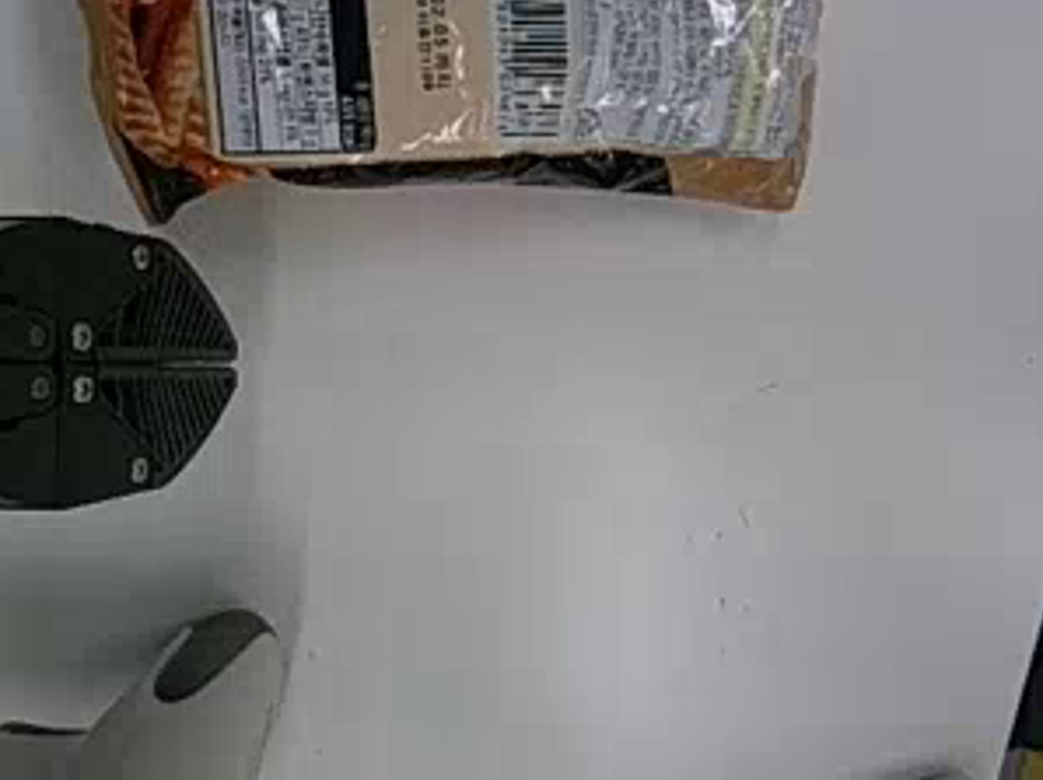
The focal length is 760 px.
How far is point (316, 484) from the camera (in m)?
0.23
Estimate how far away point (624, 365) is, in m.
0.26
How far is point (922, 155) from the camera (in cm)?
29.4
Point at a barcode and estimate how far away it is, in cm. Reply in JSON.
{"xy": [533, 29], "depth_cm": 19.7}
